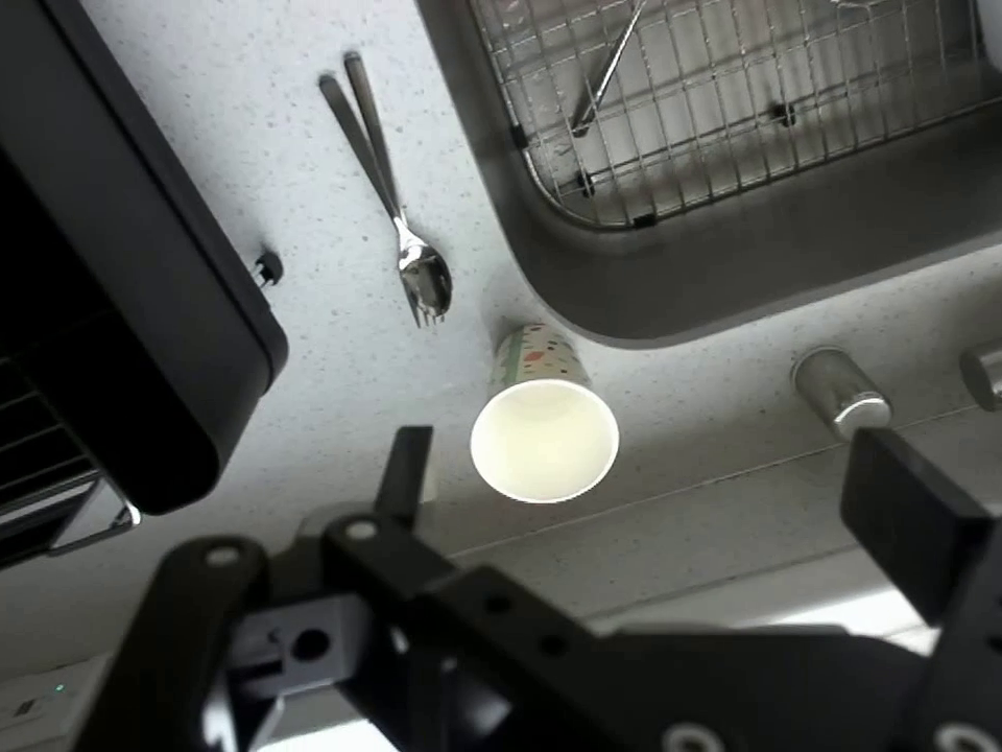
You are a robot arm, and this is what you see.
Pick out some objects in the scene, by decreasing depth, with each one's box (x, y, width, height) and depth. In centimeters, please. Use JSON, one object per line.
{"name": "metal spoon", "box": [570, 0, 77, 138], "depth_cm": 69.4}
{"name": "metal fork", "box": [319, 52, 133, 275], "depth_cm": 50.2}
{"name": "paper cup", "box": [470, 324, 149, 179], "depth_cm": 47.4}

